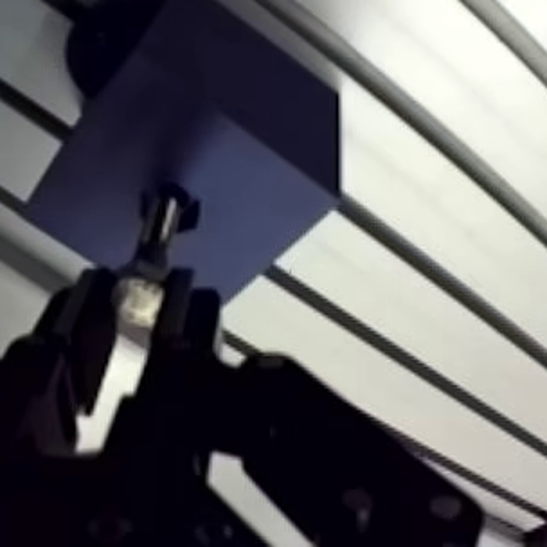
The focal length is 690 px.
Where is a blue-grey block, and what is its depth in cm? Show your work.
Position in the image: (213, 117)
Endpoints: (97, 93), (299, 235)
Size in the image = sqrt((299 - 97)^2 + (235 - 93)^2) = 247 px
Physical size ≈ 7.4 cm
Depth = focal length * physical size / size in the image = 690 * 7.4 / 247 = 20.7 cm
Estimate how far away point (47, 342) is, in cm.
13.4
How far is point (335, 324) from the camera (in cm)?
33.4
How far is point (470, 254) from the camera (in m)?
0.30
